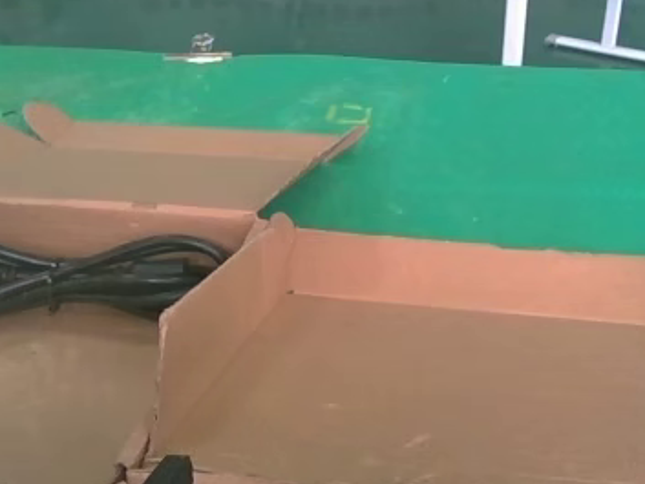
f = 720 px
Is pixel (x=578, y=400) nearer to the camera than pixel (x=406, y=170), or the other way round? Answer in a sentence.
Pixel (x=578, y=400) is nearer.
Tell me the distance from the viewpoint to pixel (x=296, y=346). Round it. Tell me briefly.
Around 0.37 metres.
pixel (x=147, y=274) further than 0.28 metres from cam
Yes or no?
yes
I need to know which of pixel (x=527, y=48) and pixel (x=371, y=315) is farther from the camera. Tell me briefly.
Farther: pixel (x=527, y=48)
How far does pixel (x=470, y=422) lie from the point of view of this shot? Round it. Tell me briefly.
Looks like 0.31 metres.
